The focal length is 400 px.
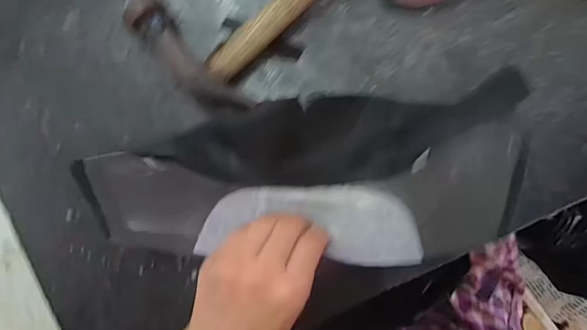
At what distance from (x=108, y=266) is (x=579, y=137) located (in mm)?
378

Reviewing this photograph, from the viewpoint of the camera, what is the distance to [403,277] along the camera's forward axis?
1.006 feet

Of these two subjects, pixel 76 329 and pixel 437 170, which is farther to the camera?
pixel 76 329

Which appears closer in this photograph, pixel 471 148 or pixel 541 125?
pixel 471 148

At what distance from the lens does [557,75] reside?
30.8cm

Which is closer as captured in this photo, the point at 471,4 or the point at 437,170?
the point at 437,170

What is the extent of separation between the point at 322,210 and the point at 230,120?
0.10 meters

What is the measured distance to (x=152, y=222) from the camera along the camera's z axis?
28.1 centimetres

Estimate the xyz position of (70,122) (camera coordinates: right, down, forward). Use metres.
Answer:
(-0.179, -0.034, 0.324)

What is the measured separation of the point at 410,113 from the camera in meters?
0.29

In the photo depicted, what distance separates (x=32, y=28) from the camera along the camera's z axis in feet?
1.06

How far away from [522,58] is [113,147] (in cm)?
32.6

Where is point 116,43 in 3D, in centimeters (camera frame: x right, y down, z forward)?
(-14.1, -9.7, 32.3)

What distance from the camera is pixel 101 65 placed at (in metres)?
0.32

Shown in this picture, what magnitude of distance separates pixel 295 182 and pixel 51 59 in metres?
0.22

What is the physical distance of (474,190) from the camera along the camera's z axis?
0.812 feet

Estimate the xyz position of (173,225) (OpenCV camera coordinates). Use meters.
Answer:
(-0.086, 0.043, 0.288)

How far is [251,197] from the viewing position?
31.0 centimetres

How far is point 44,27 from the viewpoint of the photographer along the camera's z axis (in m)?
0.32

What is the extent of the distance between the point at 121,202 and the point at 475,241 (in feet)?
0.75

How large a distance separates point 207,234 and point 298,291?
0.09 metres
